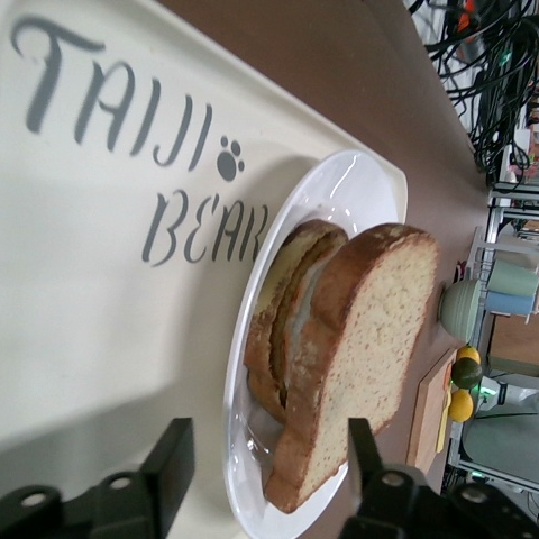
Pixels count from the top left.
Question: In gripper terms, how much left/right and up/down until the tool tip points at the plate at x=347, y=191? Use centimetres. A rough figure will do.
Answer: 4 centimeters right, then 10 centimeters up.

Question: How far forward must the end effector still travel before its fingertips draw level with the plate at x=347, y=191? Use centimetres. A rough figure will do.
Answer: 12 centimeters.

